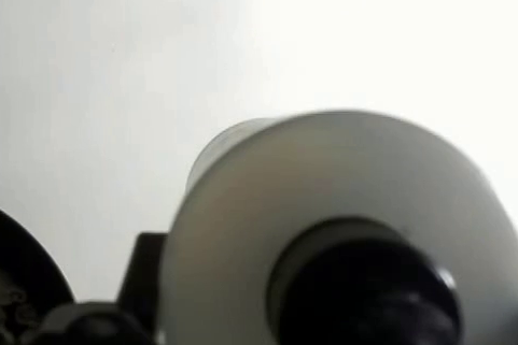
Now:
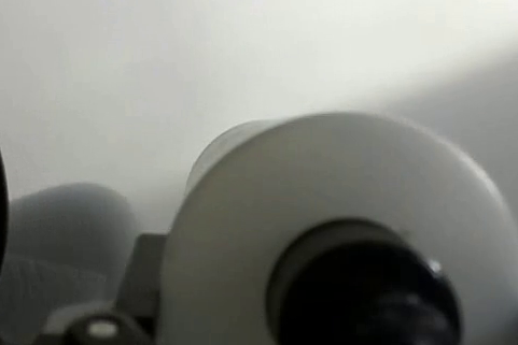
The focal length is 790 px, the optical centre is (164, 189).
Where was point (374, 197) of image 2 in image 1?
moved
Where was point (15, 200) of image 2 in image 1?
out of view
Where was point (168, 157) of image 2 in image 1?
out of view
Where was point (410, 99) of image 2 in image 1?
hidden
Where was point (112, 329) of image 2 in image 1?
on the gripper
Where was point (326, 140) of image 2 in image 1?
moved
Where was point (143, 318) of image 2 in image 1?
on the gripper
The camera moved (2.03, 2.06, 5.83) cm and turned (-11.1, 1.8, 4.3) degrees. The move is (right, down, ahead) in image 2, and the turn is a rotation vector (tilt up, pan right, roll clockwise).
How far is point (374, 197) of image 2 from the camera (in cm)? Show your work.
Same point in image 1: it moved, so can't triangulate
Depth ≈ 13.4 cm
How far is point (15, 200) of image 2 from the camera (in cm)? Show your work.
Same point in image 1: out of view, so can't triangulate
Depth ≈ 34.9 cm
